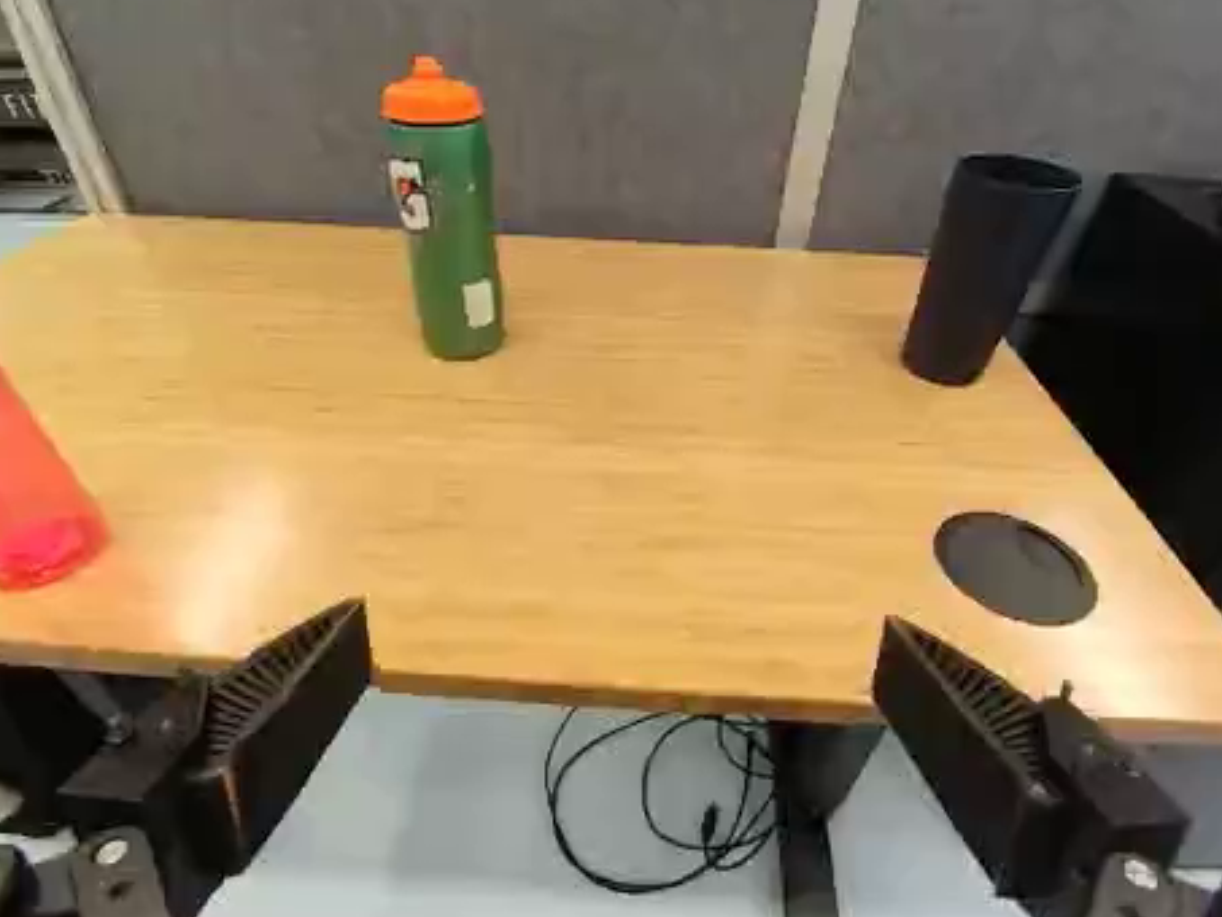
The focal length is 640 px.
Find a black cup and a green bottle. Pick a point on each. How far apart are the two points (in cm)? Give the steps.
Black cup: at (1007, 203), depth ≈ 46.7 cm
Green bottle: at (438, 136), depth ≈ 45.8 cm
Gap in the image plane ≈ 41.4 cm
Depth gap = 46.7 − 45.8 = 0.9 cm
Total distance = √(gap in the image plane² + depth gap²) = √(41.4² + 0.9²) = 41.4 cm
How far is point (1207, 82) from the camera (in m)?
0.68
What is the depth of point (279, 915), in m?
0.83
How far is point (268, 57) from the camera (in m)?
0.71
